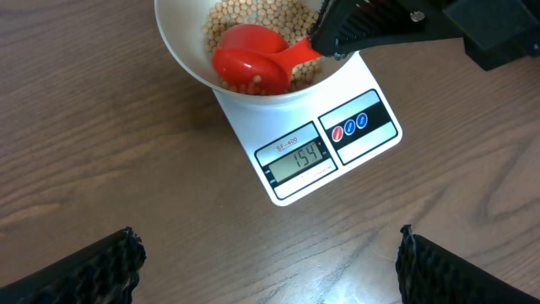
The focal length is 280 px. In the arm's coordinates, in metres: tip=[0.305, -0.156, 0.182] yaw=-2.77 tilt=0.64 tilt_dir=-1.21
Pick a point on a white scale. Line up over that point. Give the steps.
White scale: pixel (308, 139)
Spot straight below the gripper: (269, 219)
Offset right in the picture ≈ 0.038 m
Offset up in the picture ≈ 0.079 m
Picture right, in the arm's axes = (cos(yaw), sin(yaw)) = (cos(-2.77), sin(-2.77)) = (-0.932, -0.363)
Picture up, in the arm's axes = (-sin(yaw), cos(yaw)) = (0.363, -0.932)
Move = offset right × picture right + offset up × picture up = 0.038 × (-0.932, -0.363) + 0.079 × (0.363, -0.932) = (-0.007, -0.087) m
Goal = tip + move = (0.305, -0.156) + (-0.007, -0.087) = (0.298, -0.243) m
Length of the move = √((-0.007)² + (-0.087)²) = 0.087 m
Lined up before the move (within 0.02 m)? 0.087 ≥ 0.02, so no
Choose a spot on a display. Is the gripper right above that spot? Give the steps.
Display: pixel (306, 156)
Spot straight below the gripper: (269, 219)
Offset right in the picture ≈ 0.036 m
Offset up in the picture ≈ 0.062 m
Picture right, in the arm's axes = (cos(yaw), sin(yaw)) = (cos(-2.77), sin(-2.77)) = (-0.932, -0.363)
Picture up, in the arm's axes = (-sin(yaw), cos(yaw)) = (0.363, -0.932)
Move = offset right × picture right + offset up × picture up = 0.036 × (-0.932, -0.363) + 0.062 × (0.363, -0.932) = (-0.011, -0.071) m
Goal = tip + move = (0.305, -0.156) + (-0.011, -0.071) = (0.294, -0.227) m
Length of the move = √((-0.011)² + (-0.071)²) = 0.072 m
Lined up (within 0.02 m)? 0.072 ≥ 0.02, so no
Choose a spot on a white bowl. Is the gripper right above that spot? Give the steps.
White bowl: pixel (180, 13)
Spot straight below the gripper: (269, 219)
Offset right in the picture ≈ -0.073 m
Offset up in the picture ≈ 0.167 m
Picture right, in the arm's axes = (cos(yaw), sin(yaw)) = (cos(-2.77), sin(-2.77)) = (-0.932, -0.363)
Picture up, in the arm's axes = (-sin(yaw), cos(yaw)) = (0.363, -0.932)
Move = offset right × picture right + offset up × picture up = -0.073 × (-0.932, -0.363) + 0.167 × (0.363, -0.932) = (0.129, -0.129) m
Goal = tip + move = (0.305, -0.156) + (0.129, -0.129) = (0.434, -0.285) m
Length of the move = √(0.129² + (-0.129)²) = 0.182 m
Lined up (within 0.02 m)? 0.182 ≥ 0.02, so no
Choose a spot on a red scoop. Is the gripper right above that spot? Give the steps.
Red scoop: pixel (254, 57)
Spot straight below the gripper: (269, 219)
Offset right in the picture ≈ -0.011 m
Offset up in the picture ≈ 0.119 m
Picture right, in the arm's axes = (cos(yaw), sin(yaw)) = (cos(-2.77), sin(-2.77)) = (-0.932, -0.363)
Picture up, in the arm's axes = (-sin(yaw), cos(yaw)) = (0.363, -0.932)
Move = offset right × picture right + offset up × picture up = -0.011 × (-0.932, -0.363) + 0.119 × (0.363, -0.932) = (0.053, -0.107) m
Goal = tip + move = (0.305, -0.156) + (0.053, -0.107) = (0.358, -0.263) m
Length of the move = √(0.053² + (-0.107)²) = 0.119 m
Lined up (within 0.02 m)? 0.119 ≥ 0.02, so no
